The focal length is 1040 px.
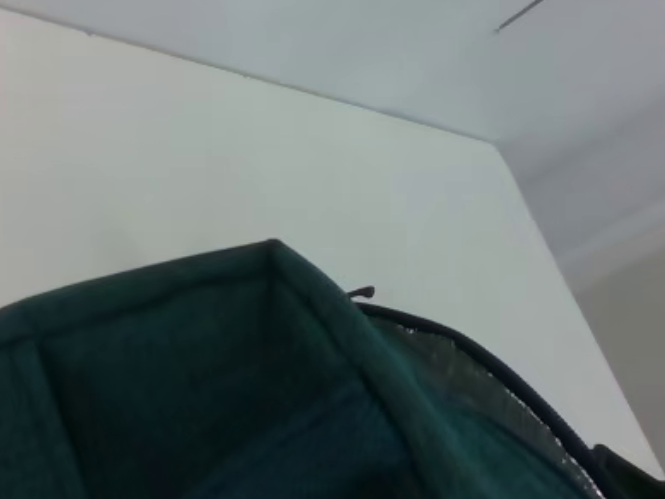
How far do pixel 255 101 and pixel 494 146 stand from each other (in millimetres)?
366

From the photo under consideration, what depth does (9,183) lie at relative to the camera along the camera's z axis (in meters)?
0.442

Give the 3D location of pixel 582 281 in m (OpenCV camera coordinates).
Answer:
(0.381, 0.049, 1.626)

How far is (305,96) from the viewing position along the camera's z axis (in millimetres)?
700

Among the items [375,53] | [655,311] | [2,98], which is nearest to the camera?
[2,98]

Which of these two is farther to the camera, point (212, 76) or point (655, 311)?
point (655, 311)

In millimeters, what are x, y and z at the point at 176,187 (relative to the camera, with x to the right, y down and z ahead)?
(-81, -33, 539)

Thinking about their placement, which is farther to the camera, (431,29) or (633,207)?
(633,207)

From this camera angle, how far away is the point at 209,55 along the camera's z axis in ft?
1.984

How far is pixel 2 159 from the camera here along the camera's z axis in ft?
1.463

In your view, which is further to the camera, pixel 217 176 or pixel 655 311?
pixel 655 311

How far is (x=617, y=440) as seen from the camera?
0.854 metres

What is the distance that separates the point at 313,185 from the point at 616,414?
374 millimetres

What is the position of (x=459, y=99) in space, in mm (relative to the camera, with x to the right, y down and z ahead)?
(98, -116, 820)

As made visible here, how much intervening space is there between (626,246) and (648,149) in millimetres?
419

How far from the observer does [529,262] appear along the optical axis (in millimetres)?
892

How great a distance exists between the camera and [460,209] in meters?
0.829

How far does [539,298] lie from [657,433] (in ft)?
2.888

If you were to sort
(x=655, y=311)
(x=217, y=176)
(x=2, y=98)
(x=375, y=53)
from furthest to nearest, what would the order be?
1. (x=655, y=311)
2. (x=375, y=53)
3. (x=217, y=176)
4. (x=2, y=98)

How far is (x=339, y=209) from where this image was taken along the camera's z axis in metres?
0.669

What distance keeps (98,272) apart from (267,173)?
17.9 cm

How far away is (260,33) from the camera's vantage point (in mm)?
605

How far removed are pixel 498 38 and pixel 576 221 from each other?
608 mm
